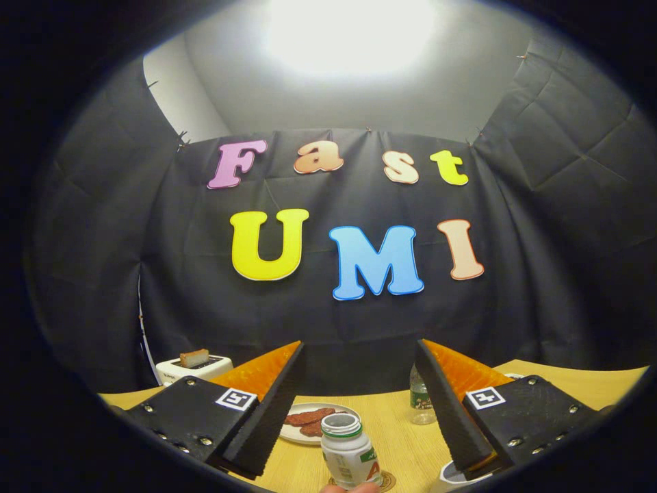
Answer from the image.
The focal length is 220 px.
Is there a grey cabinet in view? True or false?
False
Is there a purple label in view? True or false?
False
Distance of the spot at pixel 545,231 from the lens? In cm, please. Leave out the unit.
57.3
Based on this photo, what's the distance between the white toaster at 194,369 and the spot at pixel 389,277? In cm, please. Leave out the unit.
67.8
